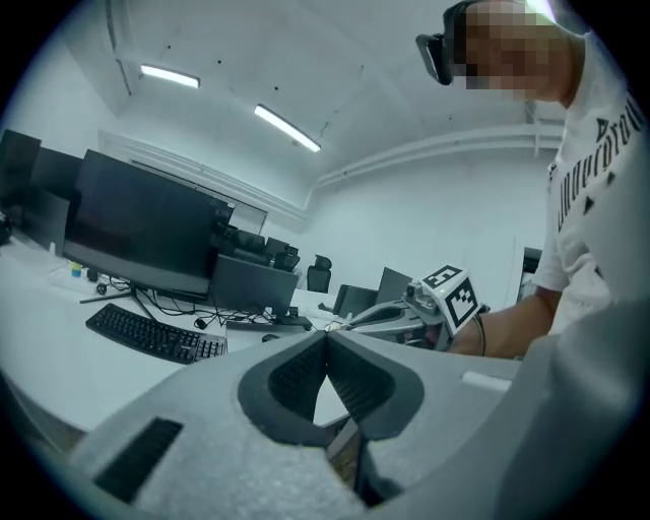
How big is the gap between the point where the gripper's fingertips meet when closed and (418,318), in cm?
14.3

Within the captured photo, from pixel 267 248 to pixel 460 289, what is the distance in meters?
3.566

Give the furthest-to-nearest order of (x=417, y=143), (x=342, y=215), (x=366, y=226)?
(x=342, y=215), (x=366, y=226), (x=417, y=143)

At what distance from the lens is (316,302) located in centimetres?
128.9

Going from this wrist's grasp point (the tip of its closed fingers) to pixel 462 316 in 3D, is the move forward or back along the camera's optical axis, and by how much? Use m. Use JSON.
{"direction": "forward", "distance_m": 0.041}

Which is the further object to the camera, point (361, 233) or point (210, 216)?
point (361, 233)

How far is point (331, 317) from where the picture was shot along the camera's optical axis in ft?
3.358

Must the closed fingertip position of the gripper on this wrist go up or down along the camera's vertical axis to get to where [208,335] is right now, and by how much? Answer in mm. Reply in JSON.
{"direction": "down", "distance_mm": 210}

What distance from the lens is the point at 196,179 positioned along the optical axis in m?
2.523

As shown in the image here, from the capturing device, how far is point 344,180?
10.760 feet

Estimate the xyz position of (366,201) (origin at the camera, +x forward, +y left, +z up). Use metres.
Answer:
(2.625, -0.741, 1.004)

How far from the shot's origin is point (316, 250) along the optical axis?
3.396 meters

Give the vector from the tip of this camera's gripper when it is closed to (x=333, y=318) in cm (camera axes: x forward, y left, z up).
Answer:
(91.3, -5.2, -37.4)

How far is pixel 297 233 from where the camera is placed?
13.259 ft

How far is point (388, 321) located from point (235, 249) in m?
1.525

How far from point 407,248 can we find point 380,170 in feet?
5.433

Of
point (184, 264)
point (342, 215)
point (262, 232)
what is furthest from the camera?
point (262, 232)

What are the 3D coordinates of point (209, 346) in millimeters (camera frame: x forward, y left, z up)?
(364, 352, -275)

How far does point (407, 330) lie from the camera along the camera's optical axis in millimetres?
173

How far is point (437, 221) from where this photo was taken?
162.7 cm

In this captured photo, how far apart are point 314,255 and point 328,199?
1.395 metres

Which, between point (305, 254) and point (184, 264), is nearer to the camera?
point (184, 264)

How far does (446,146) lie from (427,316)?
238.7 cm

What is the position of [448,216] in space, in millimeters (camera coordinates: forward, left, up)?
(1528, -1487, 488)

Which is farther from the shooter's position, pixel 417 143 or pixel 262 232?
pixel 262 232

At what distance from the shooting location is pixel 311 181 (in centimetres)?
359.1

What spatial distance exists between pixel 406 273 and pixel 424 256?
0.302 meters
